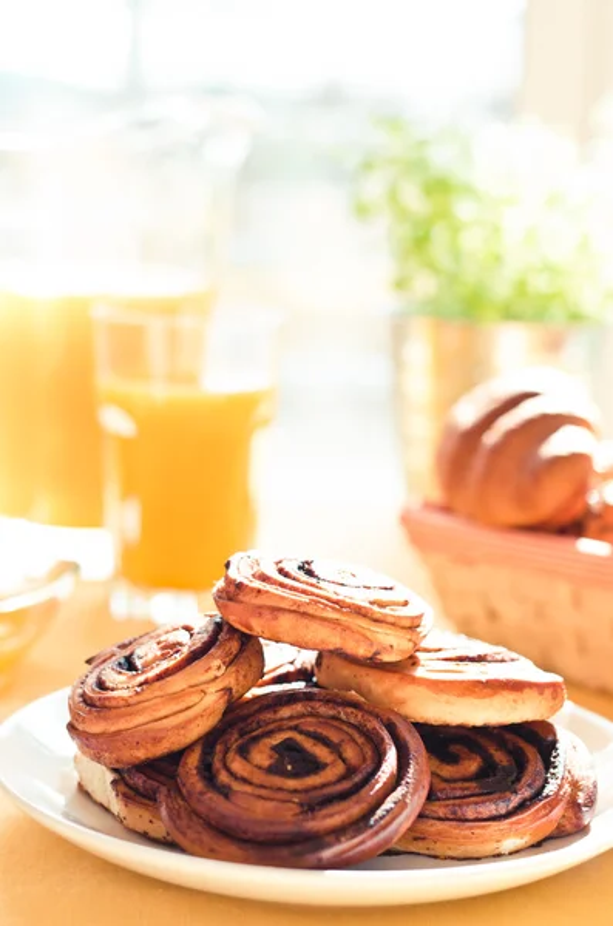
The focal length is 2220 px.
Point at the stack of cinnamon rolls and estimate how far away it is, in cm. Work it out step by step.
Location: (328, 729)
Endpoints: (73, 701), (592, 761)
Apparent size = sqrt((592 - 73)^2 + (761 - 701)^2) = 522 px
Real size: about 17.3 cm
Depth = focal length * real size / apparent size = 2220 * 17.3 / 522 = 73.6 cm
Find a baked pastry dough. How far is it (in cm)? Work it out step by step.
Location: (297, 781)
Endpoints: (161, 803), (426, 763)
Apparent size = sqrt((426 - 161)^2 + (803 - 763)^2) = 268 px
Real size: about 8.6 cm
Depth = focal length * real size / apparent size = 2220 * 8.6 / 268 = 71.2 cm
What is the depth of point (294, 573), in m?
0.758
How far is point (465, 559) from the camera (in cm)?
99.0
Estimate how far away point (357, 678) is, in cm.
75.3
